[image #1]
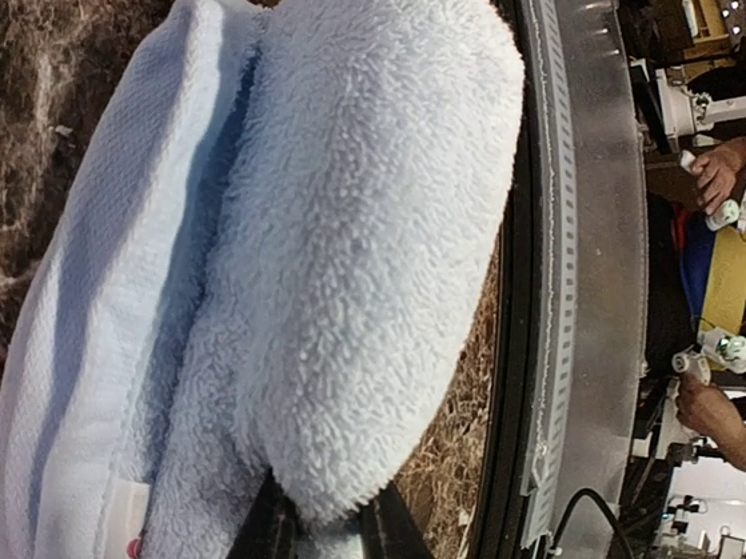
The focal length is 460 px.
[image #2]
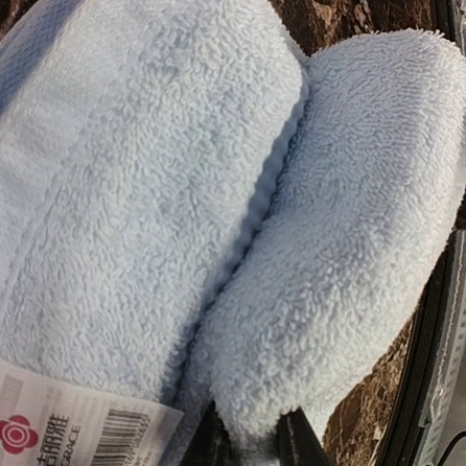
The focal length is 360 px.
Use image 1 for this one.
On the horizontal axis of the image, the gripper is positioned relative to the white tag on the right.
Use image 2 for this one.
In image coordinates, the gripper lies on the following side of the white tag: right.
